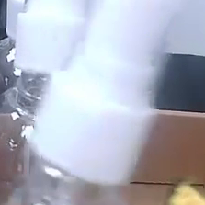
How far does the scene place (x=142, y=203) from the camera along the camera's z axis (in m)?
0.261

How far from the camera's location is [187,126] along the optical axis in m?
0.253

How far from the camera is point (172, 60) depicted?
0.477m

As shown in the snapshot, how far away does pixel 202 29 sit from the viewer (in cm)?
110.1

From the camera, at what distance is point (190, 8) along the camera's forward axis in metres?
1.138

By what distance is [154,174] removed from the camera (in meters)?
0.270

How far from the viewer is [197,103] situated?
40.8 centimetres

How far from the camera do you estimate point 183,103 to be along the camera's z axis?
399 mm

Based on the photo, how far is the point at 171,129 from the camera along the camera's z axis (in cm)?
25.1
